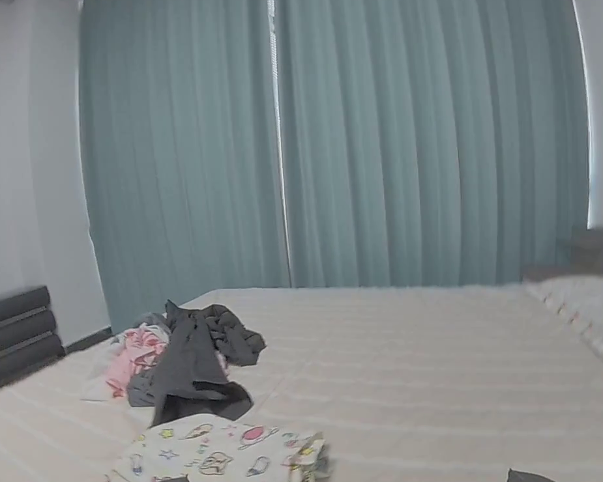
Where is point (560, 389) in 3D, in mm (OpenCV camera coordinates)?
(502, 266, 493)

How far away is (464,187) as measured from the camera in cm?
165.4

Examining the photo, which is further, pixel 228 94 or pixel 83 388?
pixel 228 94

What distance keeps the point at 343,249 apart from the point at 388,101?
2.737 ft

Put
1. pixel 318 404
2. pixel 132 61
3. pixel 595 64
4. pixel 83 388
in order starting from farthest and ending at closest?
pixel 132 61
pixel 595 64
pixel 83 388
pixel 318 404

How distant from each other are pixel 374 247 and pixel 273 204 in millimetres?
628

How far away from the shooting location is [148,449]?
16.25 inches

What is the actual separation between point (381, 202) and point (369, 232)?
0.17m

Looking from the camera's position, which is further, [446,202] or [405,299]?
[446,202]

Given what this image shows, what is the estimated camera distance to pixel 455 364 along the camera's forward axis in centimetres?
67.2

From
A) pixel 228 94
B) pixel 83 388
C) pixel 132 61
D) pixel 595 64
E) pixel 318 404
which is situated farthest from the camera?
pixel 132 61

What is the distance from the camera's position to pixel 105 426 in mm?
551

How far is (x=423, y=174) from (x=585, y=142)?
898 millimetres

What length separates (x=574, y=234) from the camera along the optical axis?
1.46m

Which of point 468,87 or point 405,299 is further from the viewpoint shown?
point 468,87

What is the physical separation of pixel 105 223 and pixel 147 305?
70.3 centimetres

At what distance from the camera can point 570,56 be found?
54.01 inches

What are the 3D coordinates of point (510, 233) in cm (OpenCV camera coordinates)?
(110.3, -7.9, 161.8)

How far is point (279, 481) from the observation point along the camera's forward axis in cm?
34.1

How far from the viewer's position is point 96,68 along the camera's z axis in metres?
2.36

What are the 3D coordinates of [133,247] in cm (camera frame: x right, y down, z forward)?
(-121.7, 1.0, 237.1)

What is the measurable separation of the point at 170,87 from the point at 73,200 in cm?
111.1

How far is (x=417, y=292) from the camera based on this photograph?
1373 mm
